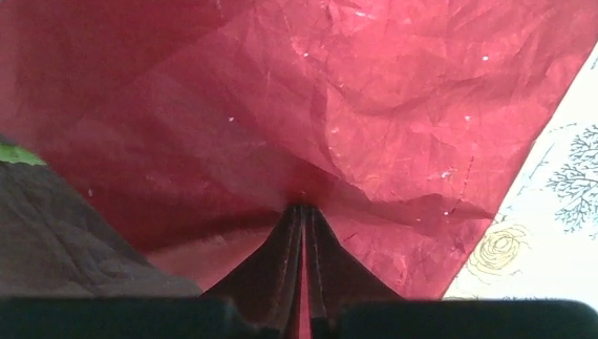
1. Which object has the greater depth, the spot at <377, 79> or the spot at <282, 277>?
The spot at <377, 79>.
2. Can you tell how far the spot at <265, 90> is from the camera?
12.5 cm.
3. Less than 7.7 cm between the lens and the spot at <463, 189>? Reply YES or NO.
NO.
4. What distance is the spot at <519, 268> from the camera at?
17.1 cm.
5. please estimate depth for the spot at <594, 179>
15.7 cm.
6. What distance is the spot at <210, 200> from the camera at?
13.3 cm.
